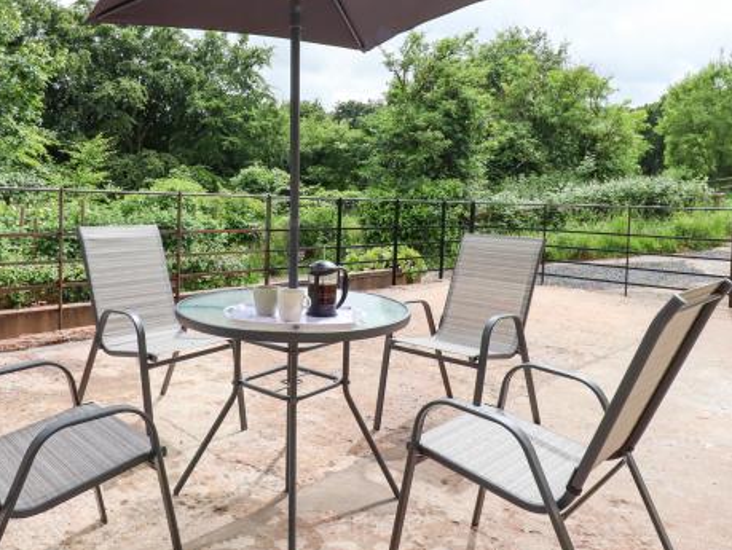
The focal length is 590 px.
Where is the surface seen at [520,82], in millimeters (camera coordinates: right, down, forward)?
(5227, -6664, 20512)

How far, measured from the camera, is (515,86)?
20.5 m

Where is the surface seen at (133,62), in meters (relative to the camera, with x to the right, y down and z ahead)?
(-6.98, -6.37, 16.56)

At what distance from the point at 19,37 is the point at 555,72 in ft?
53.2

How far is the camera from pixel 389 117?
14924 millimetres

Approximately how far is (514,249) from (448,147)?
12088 mm

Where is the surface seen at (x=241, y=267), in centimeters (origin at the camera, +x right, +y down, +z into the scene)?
(-151, -11, 698)

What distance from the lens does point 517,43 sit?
2417cm

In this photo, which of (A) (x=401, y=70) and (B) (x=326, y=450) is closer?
(B) (x=326, y=450)

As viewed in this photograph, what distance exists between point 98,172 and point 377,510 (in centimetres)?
1445

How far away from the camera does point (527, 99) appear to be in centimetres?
2051

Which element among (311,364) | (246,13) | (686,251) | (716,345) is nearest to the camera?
(246,13)

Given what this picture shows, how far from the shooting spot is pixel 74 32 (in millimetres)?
15503

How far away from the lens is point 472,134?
14.6 meters

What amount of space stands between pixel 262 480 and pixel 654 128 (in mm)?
27287

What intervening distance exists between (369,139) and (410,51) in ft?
9.62

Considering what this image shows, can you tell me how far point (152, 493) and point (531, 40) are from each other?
25.9 metres

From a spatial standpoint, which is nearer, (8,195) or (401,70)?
(8,195)

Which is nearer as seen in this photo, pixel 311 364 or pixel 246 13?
pixel 246 13

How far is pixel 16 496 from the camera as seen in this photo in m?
1.19

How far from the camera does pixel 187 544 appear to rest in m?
1.75

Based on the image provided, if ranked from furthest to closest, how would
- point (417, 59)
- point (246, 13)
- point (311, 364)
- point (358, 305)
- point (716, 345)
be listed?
point (417, 59) > point (716, 345) > point (311, 364) > point (246, 13) > point (358, 305)

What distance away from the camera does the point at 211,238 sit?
7.13m
